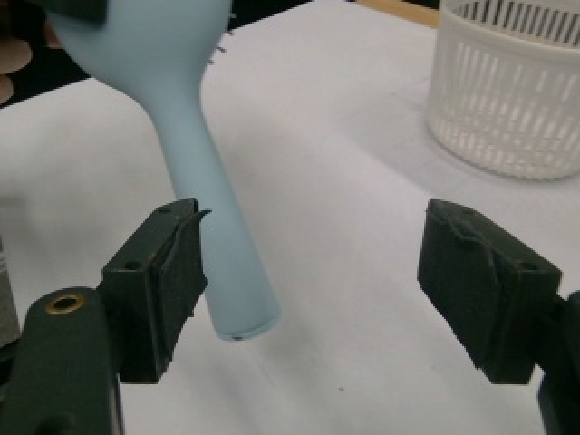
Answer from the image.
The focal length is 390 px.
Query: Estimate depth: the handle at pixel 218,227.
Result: About 0.158 metres from the camera.
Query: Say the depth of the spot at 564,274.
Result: Around 0.220 metres.
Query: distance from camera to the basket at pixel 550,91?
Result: The basket at pixel 550,91 sits about 0.224 metres away.
